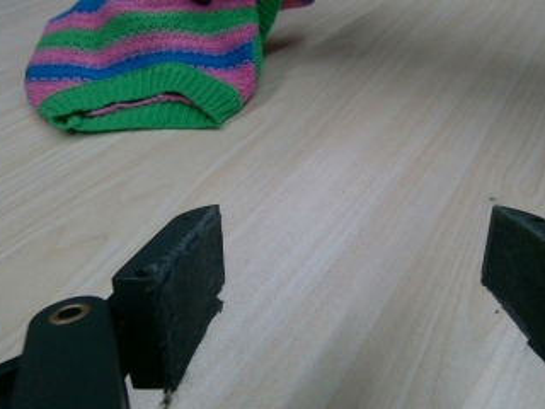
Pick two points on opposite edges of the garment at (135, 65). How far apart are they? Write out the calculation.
Actual size ≈ 15.3 cm
Edge pixels: (29, 65), (261, 65)
Size in pixels = 261 - 29 = 232 px
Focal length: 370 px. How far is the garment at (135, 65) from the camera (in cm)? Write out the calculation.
Distance from the camera = focal length × actual size / size in pixels = 370 × 15.3 / 232 = 24.4 cm
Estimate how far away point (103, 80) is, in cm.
24.1
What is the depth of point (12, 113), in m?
0.24
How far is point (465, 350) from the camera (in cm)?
15.1
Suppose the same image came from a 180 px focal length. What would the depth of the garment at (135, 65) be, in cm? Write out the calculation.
Distance from the camera = focal length × actual size / size in pixels = 180 × 15.3 / 232 = 11.9 cm
